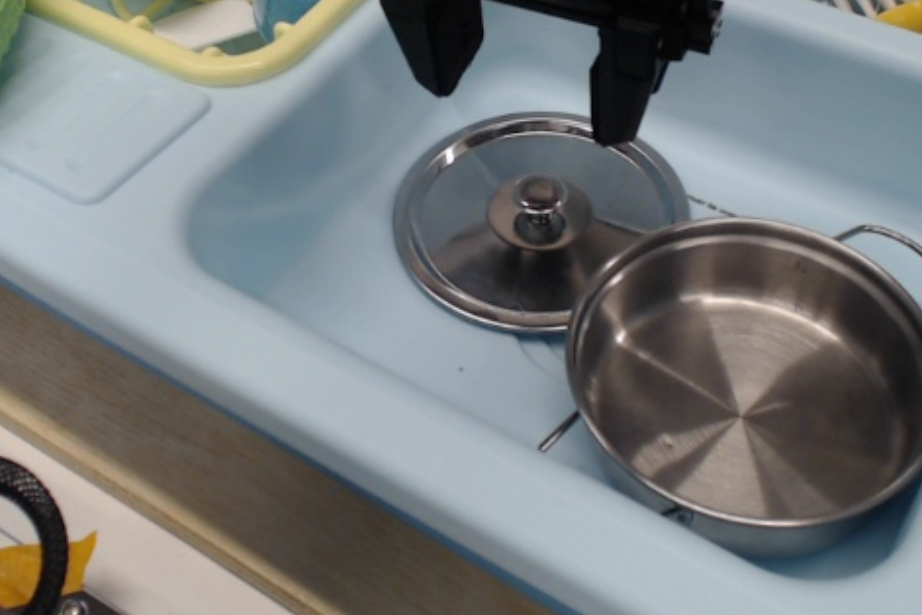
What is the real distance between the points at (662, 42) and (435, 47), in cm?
7.1
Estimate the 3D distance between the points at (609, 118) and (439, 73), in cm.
5.3
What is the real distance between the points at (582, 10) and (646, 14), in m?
0.021
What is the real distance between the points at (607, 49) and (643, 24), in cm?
1.3
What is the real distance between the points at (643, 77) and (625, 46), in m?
0.011
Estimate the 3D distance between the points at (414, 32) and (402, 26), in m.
0.004
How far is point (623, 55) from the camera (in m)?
0.297
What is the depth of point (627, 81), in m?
0.304
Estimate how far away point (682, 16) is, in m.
0.293
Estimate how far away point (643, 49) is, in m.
0.292
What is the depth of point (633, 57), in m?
0.296
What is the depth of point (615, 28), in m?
0.292
